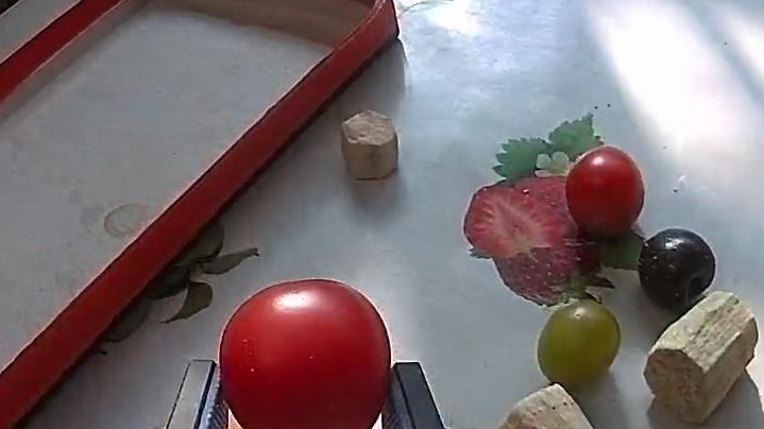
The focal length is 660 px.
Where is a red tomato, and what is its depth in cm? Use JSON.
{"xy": [303, 350], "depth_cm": 10.7}
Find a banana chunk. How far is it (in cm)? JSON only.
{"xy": [705, 350], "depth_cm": 16.2}
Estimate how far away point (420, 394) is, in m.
0.11
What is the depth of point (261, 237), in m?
0.27
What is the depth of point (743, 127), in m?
0.24
